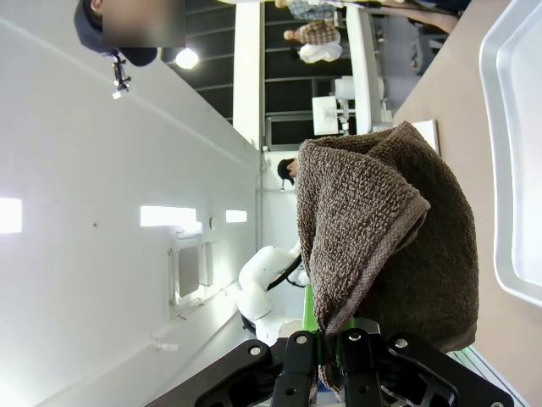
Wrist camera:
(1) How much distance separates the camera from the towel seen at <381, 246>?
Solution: The camera sees the towel seen at <381, 246> at a depth of 0.11 metres.
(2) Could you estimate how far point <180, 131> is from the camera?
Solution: In camera coordinates, point <180, 131> has a depth of 3.17 metres.
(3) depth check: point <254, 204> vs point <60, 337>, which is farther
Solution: In this photo, of point <254, 204> and point <60, 337>, the more distant one is point <254, 204>.
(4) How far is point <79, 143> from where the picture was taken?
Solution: Point <79, 143> has a depth from the camera of 1.76 metres.
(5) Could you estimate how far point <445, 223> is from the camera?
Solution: The depth of point <445, 223> is 0.13 metres.
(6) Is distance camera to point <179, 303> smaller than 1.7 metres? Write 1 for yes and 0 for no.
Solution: 0
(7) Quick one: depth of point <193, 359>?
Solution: The distance between the lens and point <193, 359> is 3.16 metres.
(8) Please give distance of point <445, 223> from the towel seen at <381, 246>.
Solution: Straight-line distance, point <445, 223> to the towel seen at <381, 246>: 0.05 metres.
